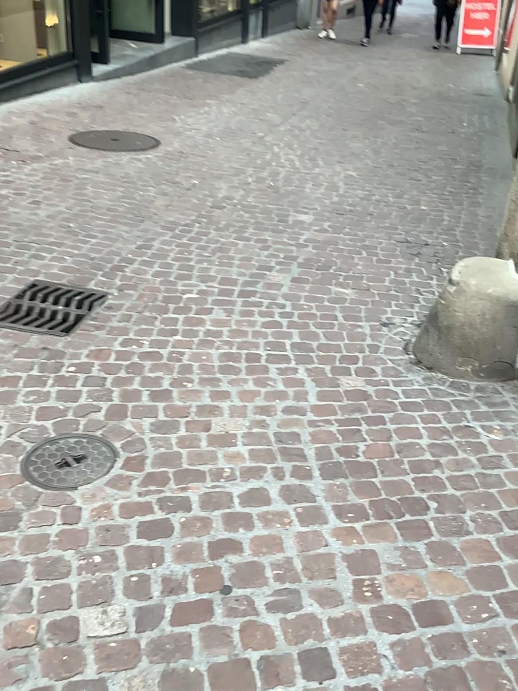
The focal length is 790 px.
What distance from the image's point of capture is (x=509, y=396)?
293cm

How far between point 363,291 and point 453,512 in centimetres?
173

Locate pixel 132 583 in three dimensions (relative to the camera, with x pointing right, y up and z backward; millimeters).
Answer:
(-326, -611, -2029)

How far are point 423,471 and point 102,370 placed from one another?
1297 millimetres

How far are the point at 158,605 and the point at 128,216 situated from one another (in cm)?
311

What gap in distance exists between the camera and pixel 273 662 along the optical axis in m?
1.81

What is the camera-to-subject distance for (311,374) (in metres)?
3.07

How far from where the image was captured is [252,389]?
296 cm

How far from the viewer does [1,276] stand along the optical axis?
3.85m

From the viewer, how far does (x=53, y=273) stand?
3.93m

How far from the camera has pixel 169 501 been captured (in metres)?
2.35

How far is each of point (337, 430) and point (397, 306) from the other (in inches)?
46.6

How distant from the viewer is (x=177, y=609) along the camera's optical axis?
6.40ft

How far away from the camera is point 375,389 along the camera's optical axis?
9.75 ft

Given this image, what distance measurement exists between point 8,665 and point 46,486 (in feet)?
2.24

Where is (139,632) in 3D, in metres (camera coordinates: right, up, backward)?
(-0.28, -0.68, -1.88)

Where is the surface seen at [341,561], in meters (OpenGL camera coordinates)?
(0.22, -0.58, -2.13)
